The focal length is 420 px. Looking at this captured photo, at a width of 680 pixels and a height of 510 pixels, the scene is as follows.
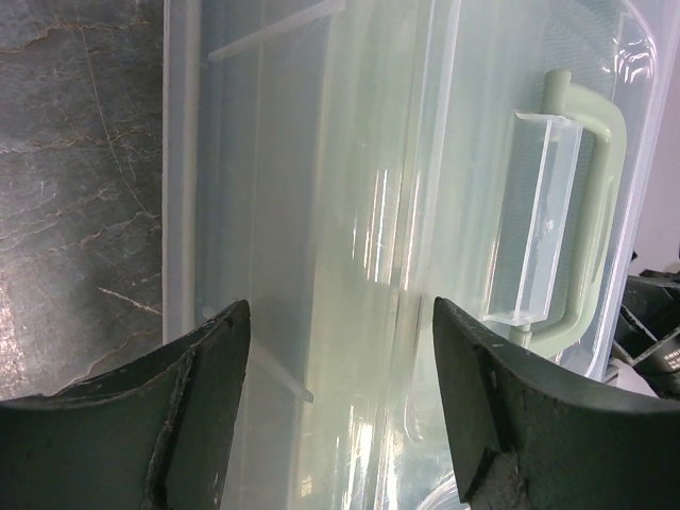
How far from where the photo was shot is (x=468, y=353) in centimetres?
10.3

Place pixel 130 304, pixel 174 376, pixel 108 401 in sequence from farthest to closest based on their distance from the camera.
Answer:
pixel 130 304 → pixel 174 376 → pixel 108 401

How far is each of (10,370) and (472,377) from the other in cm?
28.5

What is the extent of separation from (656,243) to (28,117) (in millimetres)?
824

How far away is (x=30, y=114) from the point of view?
9.17 inches

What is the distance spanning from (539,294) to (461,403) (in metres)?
0.093

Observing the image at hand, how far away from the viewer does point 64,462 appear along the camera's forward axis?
54 millimetres

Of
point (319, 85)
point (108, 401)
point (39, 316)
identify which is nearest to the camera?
point (108, 401)

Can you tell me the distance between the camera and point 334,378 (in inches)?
5.06

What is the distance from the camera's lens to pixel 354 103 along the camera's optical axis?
114mm

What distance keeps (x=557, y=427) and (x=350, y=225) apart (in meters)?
0.075

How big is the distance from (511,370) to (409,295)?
57mm

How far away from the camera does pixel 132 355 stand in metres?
0.291

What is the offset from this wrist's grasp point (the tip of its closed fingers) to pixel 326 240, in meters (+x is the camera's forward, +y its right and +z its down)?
(-0.030, -0.004, -0.024)

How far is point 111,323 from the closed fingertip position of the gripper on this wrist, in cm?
20.6

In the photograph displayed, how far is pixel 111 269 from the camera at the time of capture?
27.2 centimetres

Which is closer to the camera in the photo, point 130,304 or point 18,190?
point 18,190

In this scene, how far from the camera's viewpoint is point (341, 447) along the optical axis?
13.6cm

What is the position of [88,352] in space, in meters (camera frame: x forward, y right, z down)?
(0.275, -0.172, 0.064)

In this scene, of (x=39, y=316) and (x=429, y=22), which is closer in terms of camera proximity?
(x=429, y=22)

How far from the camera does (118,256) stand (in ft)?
0.897

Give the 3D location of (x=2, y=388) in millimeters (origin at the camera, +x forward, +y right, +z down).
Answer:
(253, -211, 81)

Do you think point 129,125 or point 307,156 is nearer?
point 307,156

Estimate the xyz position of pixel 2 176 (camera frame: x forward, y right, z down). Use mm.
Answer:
(232, -193, -45)

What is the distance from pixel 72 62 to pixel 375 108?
0.715 feet

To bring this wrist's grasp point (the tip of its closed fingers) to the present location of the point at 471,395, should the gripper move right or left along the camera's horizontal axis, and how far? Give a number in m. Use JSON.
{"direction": "right", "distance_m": 0.032}

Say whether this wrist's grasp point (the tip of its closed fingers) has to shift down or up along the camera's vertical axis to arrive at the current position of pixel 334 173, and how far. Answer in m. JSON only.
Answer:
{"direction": "up", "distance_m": 0.043}
